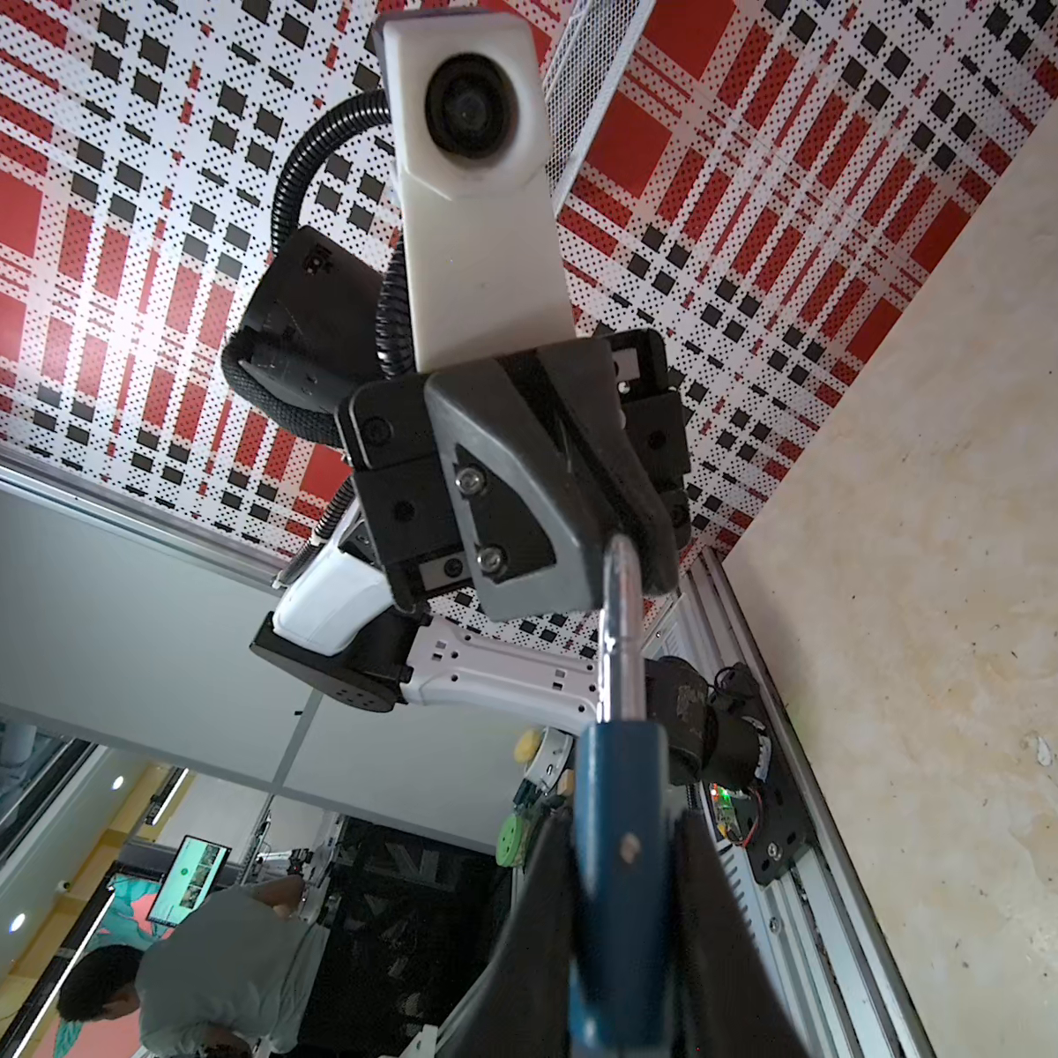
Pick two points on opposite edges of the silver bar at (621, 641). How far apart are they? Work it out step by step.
Actual size ~ 3.2 cm
Edge pixels: (621, 535), (621, 719)
Apparent size = 719 - 535 = 184 px
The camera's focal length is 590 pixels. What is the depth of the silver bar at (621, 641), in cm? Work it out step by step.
Depth = focal length * actual size / apparent size = 590 * 3.2 / 184 = 10.3 cm
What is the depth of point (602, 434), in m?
0.132
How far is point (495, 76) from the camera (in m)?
0.135
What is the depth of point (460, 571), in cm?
18.8
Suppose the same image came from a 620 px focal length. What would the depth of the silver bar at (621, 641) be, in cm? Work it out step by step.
Depth = focal length * actual size / apparent size = 620 * 3.2 / 184 = 10.8 cm
